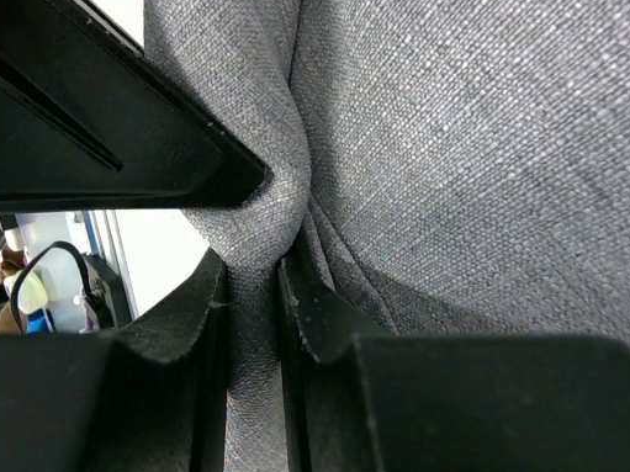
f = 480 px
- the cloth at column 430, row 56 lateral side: right
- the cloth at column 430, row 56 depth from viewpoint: 92 mm
